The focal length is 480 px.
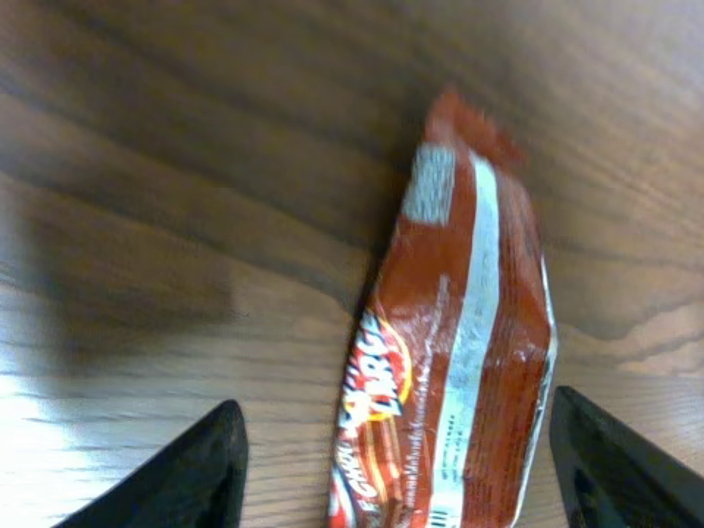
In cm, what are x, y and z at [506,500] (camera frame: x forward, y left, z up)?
(12.6, -4.2, -6.4)

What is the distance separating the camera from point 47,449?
10.6 cm

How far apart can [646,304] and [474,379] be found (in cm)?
16.4

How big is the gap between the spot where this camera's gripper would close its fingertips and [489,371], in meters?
0.041

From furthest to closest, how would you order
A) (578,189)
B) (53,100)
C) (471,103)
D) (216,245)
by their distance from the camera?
(578,189), (471,103), (216,245), (53,100)

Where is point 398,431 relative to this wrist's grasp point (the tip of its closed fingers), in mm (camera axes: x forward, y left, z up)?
(31, -6, -10)

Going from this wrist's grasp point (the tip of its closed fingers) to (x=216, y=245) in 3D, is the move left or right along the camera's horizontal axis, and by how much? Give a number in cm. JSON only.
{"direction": "left", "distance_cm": 3.9}

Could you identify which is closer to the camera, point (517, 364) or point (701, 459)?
point (517, 364)

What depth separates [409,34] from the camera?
134 mm

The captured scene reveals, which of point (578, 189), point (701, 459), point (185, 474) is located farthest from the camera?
point (701, 459)

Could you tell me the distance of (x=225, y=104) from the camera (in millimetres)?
112

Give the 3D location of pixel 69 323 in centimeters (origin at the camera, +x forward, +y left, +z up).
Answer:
(10.4, 5.9, -1.2)

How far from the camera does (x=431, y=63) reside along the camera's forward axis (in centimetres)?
13.9

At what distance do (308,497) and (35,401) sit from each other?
79 mm

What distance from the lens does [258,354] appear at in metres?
0.128

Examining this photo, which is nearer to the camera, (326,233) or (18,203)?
(18,203)

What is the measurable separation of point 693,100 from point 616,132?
7.0 centimetres

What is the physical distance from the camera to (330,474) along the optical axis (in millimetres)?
147

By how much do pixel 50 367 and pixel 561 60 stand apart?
182 millimetres

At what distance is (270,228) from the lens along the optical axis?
123 millimetres

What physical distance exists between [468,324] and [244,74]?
82mm

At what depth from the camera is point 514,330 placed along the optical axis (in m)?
0.122

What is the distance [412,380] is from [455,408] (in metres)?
0.014

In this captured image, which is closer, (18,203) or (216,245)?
(18,203)

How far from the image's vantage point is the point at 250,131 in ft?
0.380

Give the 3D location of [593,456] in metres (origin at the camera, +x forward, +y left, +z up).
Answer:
(0.074, -0.039, -0.031)

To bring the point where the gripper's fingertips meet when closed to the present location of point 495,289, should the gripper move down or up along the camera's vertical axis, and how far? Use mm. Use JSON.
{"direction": "up", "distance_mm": 28}
